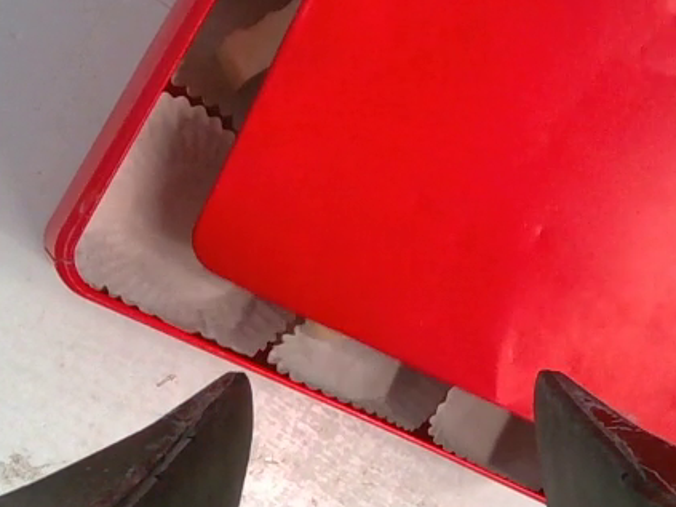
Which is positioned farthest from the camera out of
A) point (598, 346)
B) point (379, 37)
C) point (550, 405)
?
point (598, 346)

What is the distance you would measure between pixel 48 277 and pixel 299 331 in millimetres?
93

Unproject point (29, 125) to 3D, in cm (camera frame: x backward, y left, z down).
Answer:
(-23.5, 9.9, -4.1)

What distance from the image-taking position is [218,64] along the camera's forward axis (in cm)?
24.3

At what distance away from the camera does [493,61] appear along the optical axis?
21.2 cm

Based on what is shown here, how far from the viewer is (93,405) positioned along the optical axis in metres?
0.249

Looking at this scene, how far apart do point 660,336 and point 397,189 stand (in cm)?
11.2

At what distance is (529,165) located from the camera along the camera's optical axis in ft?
0.724

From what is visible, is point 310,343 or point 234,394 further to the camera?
point 310,343

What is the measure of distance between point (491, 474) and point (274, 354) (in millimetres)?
118

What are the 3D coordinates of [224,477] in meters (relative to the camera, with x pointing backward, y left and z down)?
(-0.123, 0.020, 0.040)

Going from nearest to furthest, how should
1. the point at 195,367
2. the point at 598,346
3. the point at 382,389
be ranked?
1. the point at 598,346
2. the point at 195,367
3. the point at 382,389

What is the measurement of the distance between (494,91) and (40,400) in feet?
0.600

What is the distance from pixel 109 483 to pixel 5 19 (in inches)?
7.51

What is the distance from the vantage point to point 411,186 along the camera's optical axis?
0.220m

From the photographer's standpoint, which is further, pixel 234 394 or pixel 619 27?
pixel 619 27

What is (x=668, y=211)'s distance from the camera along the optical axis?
8.91 inches

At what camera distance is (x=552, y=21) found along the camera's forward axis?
0.210 metres

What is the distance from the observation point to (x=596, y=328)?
0.776ft

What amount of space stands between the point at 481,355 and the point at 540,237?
1.81 inches

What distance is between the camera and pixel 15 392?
0.238 m

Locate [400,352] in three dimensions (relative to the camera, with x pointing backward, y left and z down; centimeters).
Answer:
(-23.3, -2.2, 3.4)
